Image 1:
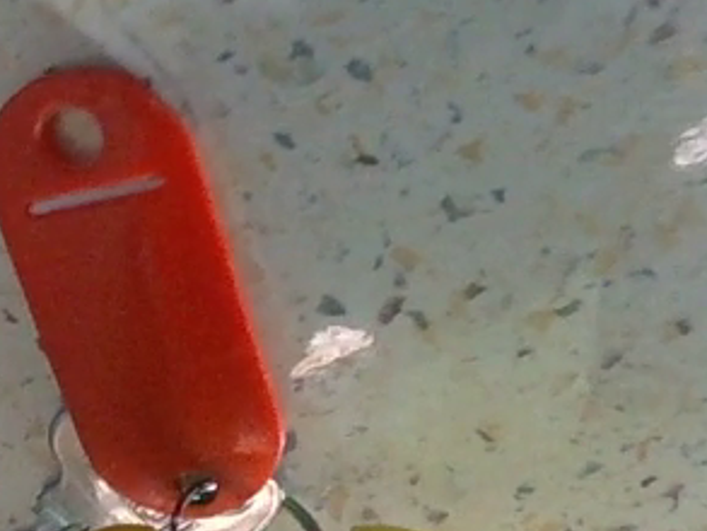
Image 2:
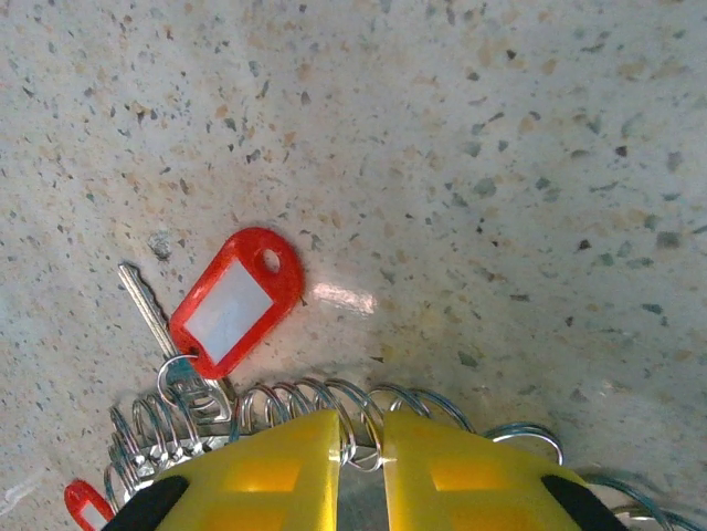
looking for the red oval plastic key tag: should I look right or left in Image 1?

left

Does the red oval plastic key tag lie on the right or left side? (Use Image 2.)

left

